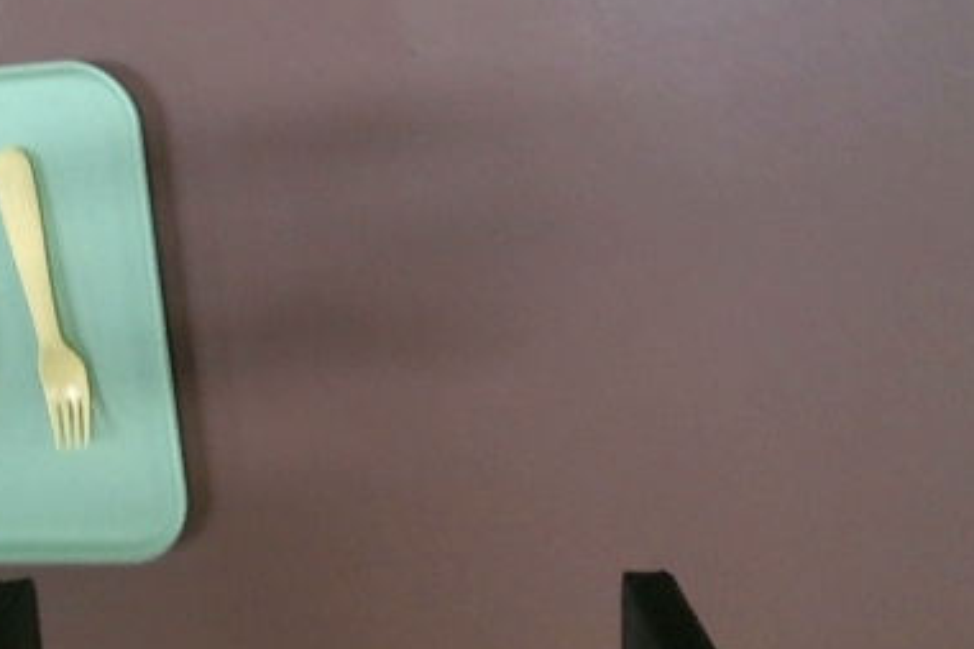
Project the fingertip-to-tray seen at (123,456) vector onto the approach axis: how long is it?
356 mm
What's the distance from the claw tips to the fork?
392 mm
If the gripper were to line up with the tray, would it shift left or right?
left
